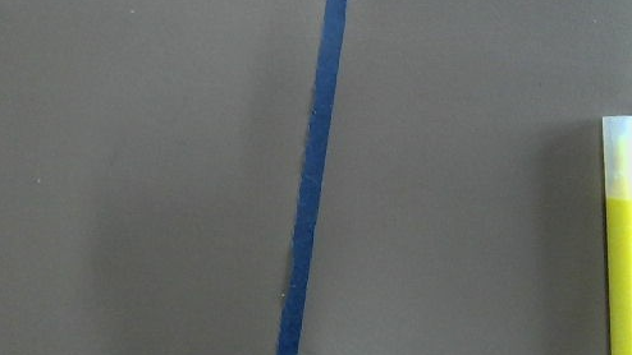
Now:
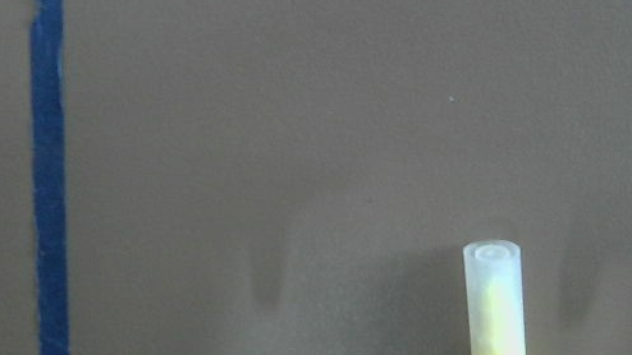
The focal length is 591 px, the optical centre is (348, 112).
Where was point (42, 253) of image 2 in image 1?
[315, 112]
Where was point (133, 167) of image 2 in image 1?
[386, 56]
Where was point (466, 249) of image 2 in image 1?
[604, 118]
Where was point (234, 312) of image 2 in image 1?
[442, 160]
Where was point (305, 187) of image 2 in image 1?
[498, 74]
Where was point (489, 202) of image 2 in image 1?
[617, 89]
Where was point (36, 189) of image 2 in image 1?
[319, 68]
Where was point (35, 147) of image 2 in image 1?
[323, 39]
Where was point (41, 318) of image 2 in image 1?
[306, 160]
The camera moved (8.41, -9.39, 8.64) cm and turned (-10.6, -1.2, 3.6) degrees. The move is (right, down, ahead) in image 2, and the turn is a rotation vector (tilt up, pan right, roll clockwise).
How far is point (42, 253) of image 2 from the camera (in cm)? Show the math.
In image 1: (315, 112)
Lens distortion: small
Corrected for the turn = (315, 112) rotated by (10.6, 1.2, -3.6) degrees = (324, 3)
Shift in x = 324 − 42 = 282 px
Pixels from centre = 324 − 348 = -24 px
Depth = (focal length × move right − pixels from centre × move ahead) / shift = (591 × 8.41 − (-24) × 8.64) / 282 = (4970.31 − (-207.36)) / 282 = 5177.67 / 282 = 18.4 cm
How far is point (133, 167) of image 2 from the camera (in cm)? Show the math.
In image 1: (386, 56)
Lens distortion: small
Corrected for the turn = (386, 56) rotated by (10.6, 1.2, -3.6) degrees = (393, -61)
Shift in x = 393 − 133 = 260 px
Pixels from centre = 393 − 348 = 45 px
Depth = (focal length × move right − pixels from centre × move ahead) / shift = (591 × 8.41 − 45 × 8.64) / 260 = (4970.31 − 388.8) / 260 = 4581.51 / 260 = 17.6 cm
